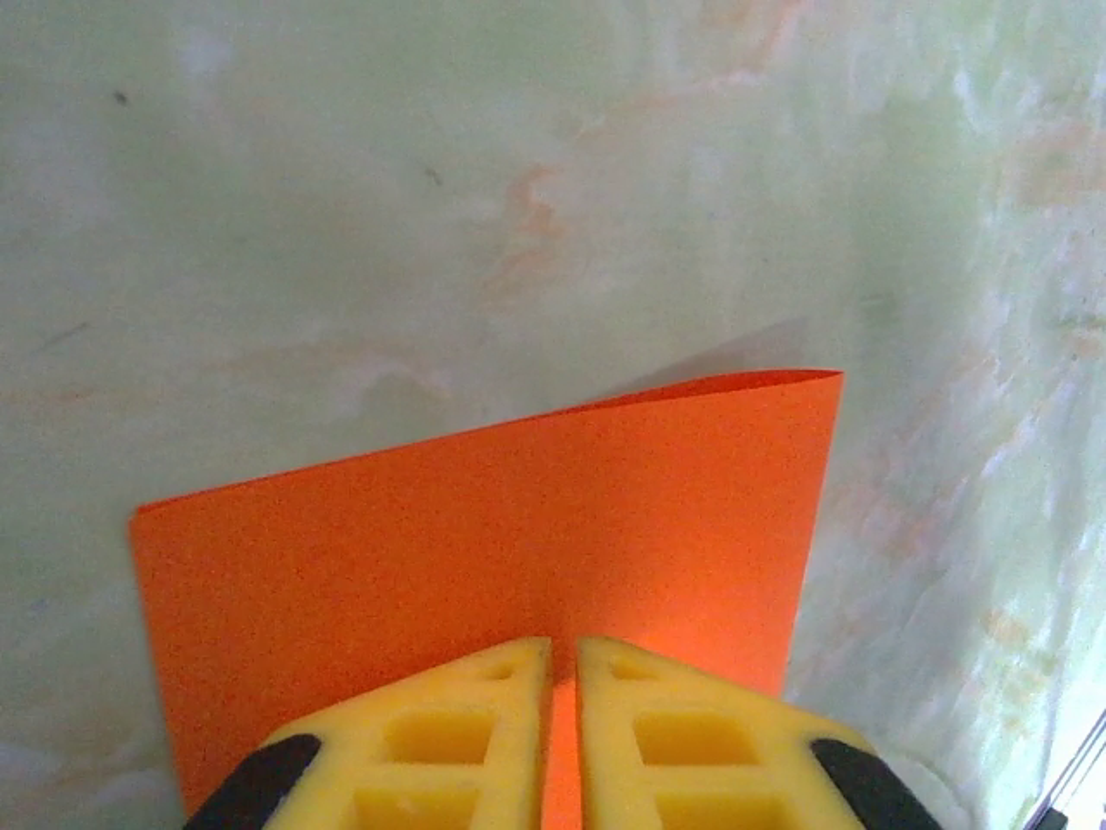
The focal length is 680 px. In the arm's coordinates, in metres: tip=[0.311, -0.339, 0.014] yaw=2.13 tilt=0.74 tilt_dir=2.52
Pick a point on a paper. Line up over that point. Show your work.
Paper: pixel (486, 538)
Where the gripper would land: (560, 626)
Gap right in the image ≈ -0.014 m
Gap up in the image ≈ 0.018 m
Image right, in the arm's axes = (cos(yaw), sin(yaw)) = (cos(2.13), sin(2.13)) = (-0.531, 0.848)
Image up, in the arm's axes = (-sin(yaw), cos(yaw)) = (-0.848, -0.531)
Move = gap right × image right + gap up × image up = -0.014 × (-0.531, 0.848) + 0.018 × (-0.848, -0.531) = (-0.008, -0.021) m
Target = tip + move = (0.311, -0.339) + (-0.008, -0.021) = (0.303, -0.360) m
Distance to move = √((-0.008)² + (-0.021)²) = 0.022 m
Already lined up (within 0.02 m)? 0.022 ≥ 0.02, so no
